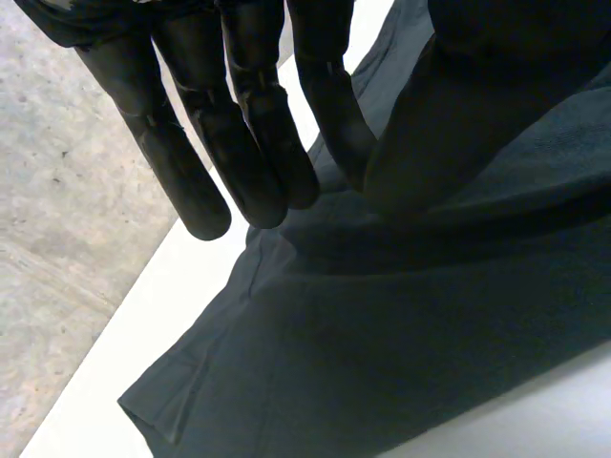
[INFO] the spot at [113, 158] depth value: 526 millimetres
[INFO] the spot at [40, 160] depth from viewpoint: 461 millimetres
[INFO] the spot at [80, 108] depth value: 513 millimetres
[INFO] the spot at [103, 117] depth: 532 millimetres
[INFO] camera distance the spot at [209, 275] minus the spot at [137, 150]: -196 millimetres
